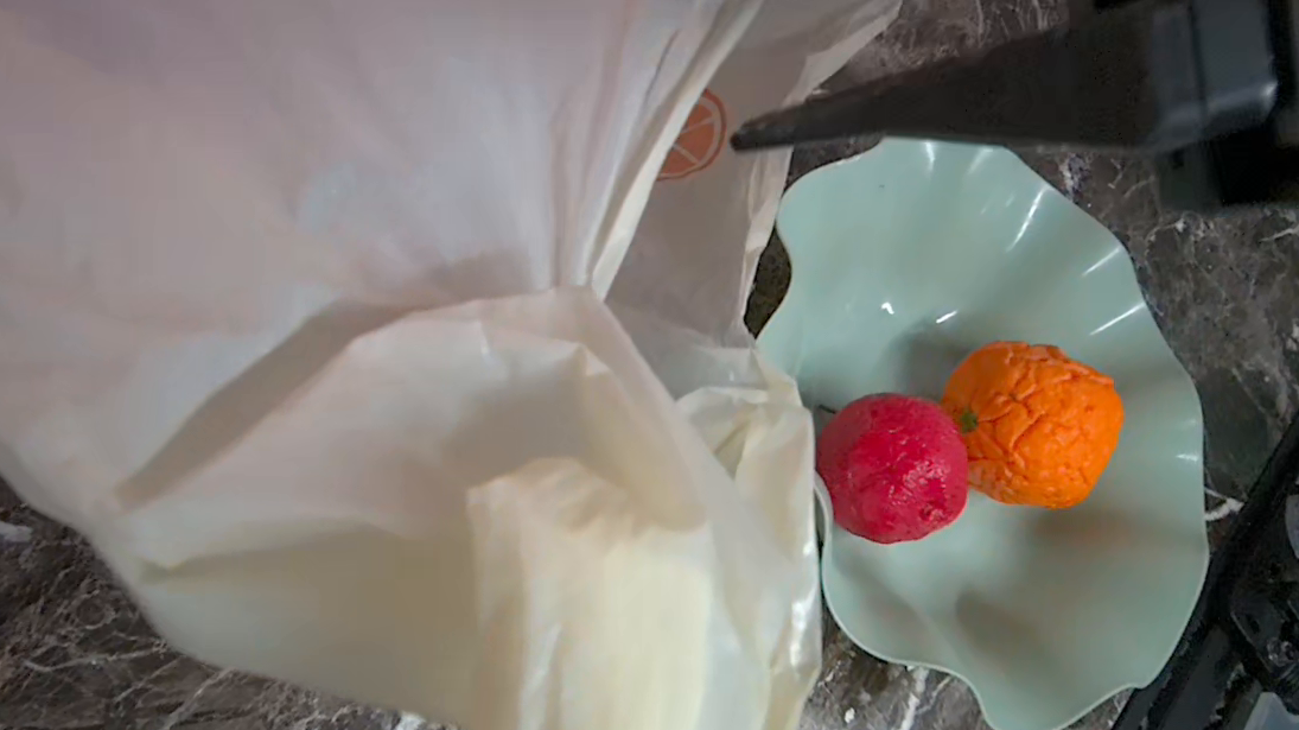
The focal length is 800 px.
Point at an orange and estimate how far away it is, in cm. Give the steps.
Location: (1036, 410)
Edge pixels: (991, 496), (1062, 353)
Span in pixels = sqrt((1062 - 991)**2 + (496 - 353)**2) = 160 px
Real span ~ 6.2 cm
Depth = focal length * real span / span in pixels = 800 * 6.2 / 160 = 31.0 cm
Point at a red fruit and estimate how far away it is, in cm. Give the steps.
Location: (893, 459)
Edge pixels: (870, 396), (918, 537)
Span in pixels = sqrt((918 - 870)**2 + (537 - 396)**2) = 149 px
Real span ~ 5.4 cm
Depth = focal length * real span / span in pixels = 800 * 5.4 / 149 = 29.0 cm
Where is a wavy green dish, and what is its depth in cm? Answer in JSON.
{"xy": [941, 252], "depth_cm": 36.9}
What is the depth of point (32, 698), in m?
0.22
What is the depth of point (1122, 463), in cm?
35.7
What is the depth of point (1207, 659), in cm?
40.7
